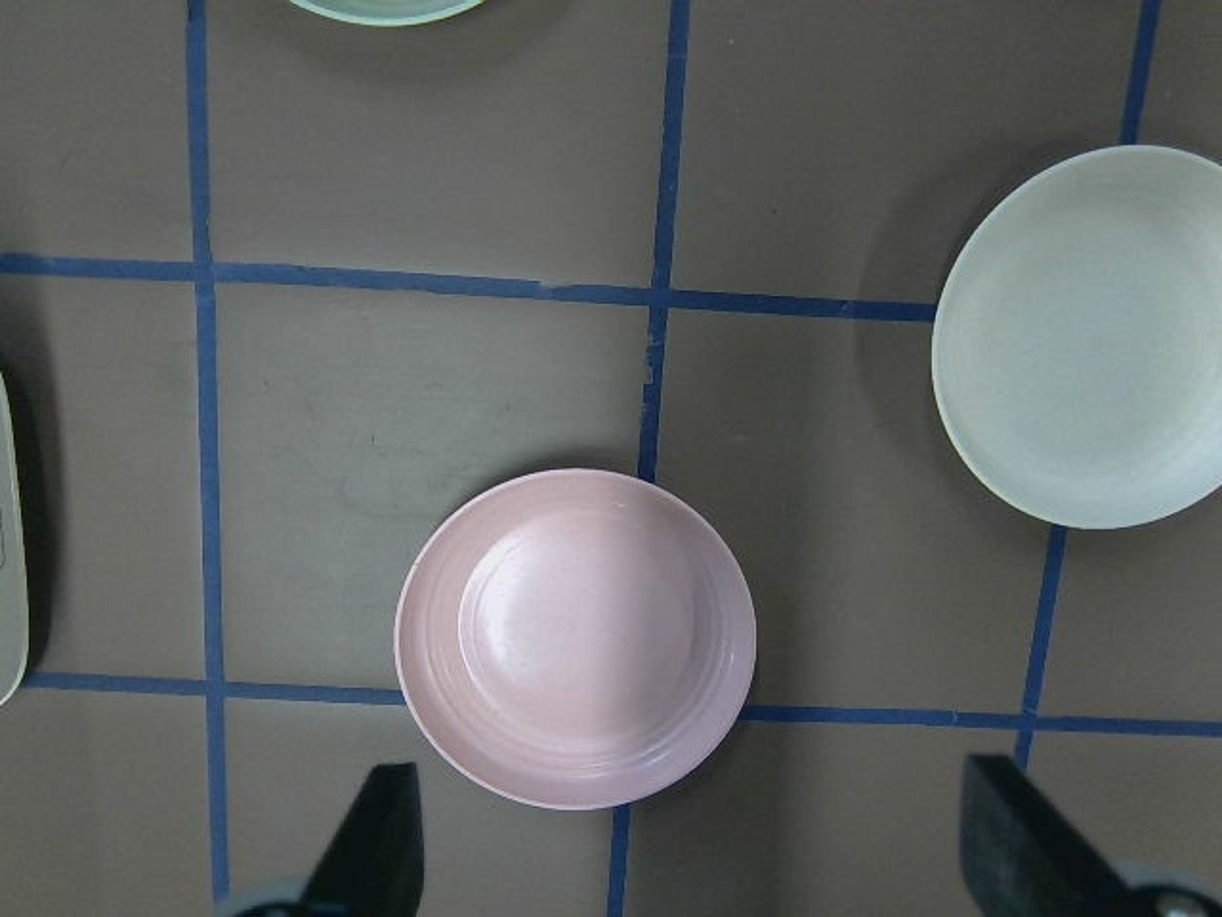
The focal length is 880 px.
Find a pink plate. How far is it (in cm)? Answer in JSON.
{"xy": [575, 625], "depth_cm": 51.8}
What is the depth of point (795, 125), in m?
0.464
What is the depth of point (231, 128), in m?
0.457
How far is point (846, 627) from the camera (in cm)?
52.3
